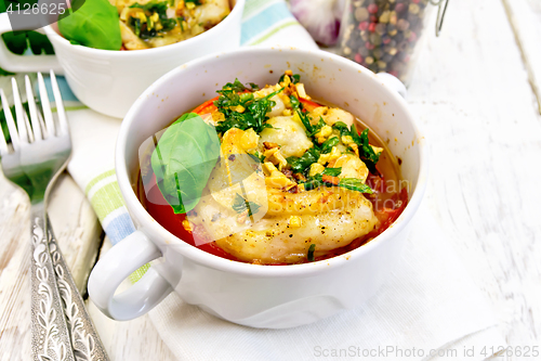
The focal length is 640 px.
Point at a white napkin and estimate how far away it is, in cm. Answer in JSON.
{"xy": [367, 329], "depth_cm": 26.7}
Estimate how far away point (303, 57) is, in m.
0.288
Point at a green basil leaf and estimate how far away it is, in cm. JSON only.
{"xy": [185, 160], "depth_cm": 24.1}
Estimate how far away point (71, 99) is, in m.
0.358
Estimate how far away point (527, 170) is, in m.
0.344
